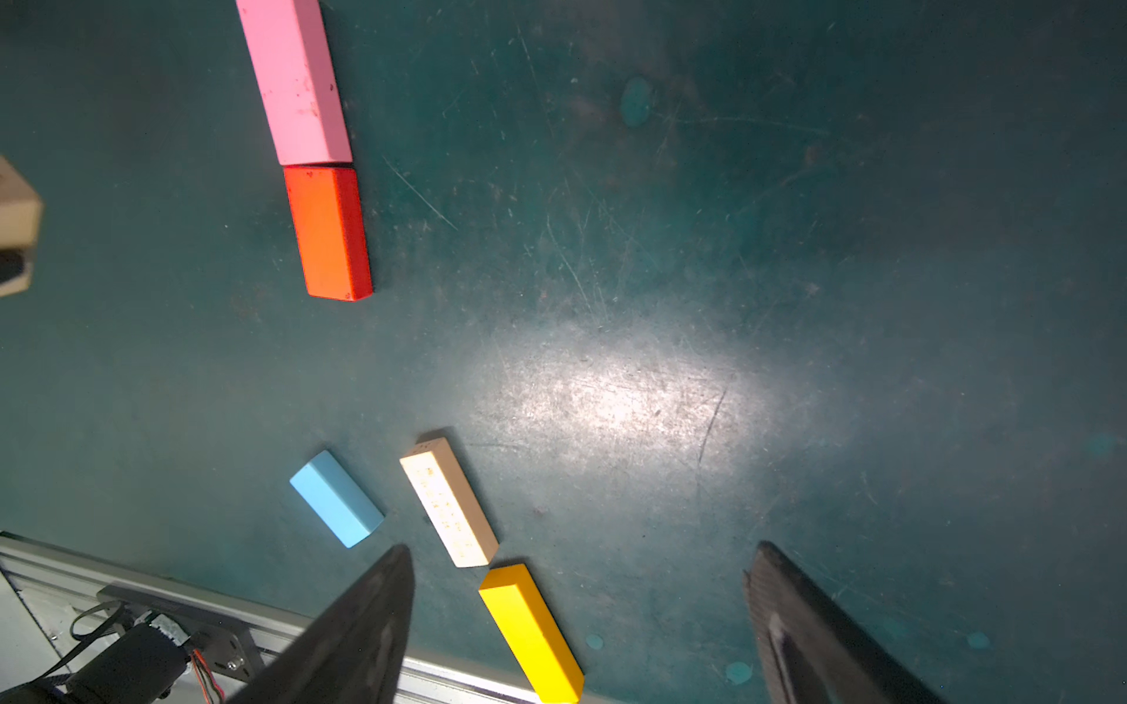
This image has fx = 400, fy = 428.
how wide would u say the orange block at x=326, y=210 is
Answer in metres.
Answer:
Approx. 0.033 meters.
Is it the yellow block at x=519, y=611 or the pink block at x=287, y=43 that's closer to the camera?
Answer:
The pink block.
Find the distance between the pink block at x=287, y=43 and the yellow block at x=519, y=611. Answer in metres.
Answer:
Approx. 0.293 meters.
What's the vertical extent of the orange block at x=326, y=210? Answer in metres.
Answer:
Approx. 0.015 meters.
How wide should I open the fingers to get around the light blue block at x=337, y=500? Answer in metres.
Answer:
Approx. 0.031 meters.
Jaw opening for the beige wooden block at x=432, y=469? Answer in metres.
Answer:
Approx. 0.029 meters.
